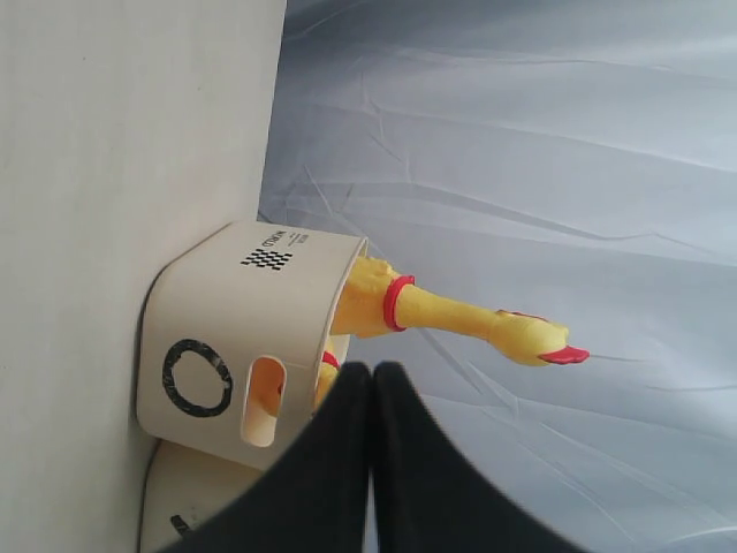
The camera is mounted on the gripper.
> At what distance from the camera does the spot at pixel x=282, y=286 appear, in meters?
0.45 m
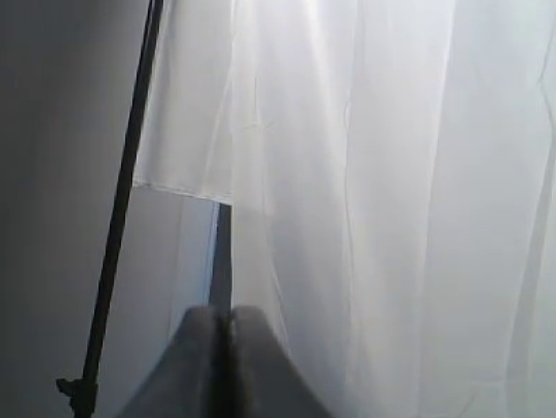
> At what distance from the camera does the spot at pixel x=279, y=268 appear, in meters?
0.95 m
